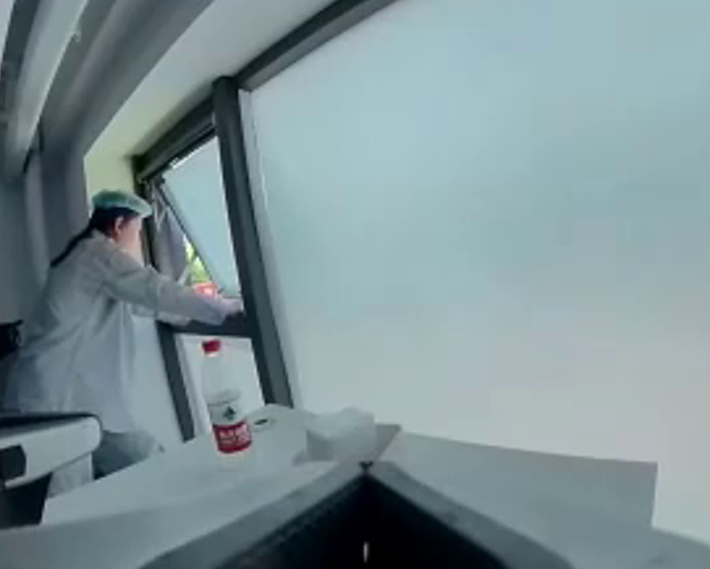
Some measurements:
<question>Say the depth of the spot at pixel (35, 79). Round it.</question>
<answer>119 centimetres</answer>
<question>Say the depth of the spot at pixel (184, 250). Round it.</question>
<answer>201 centimetres</answer>
<question>Say the depth of the spot at pixel (237, 342). Round it.</question>
<answer>160 centimetres</answer>
<question>Say the depth of the spot at pixel (281, 268). Round it.</question>
<answer>140 centimetres</answer>
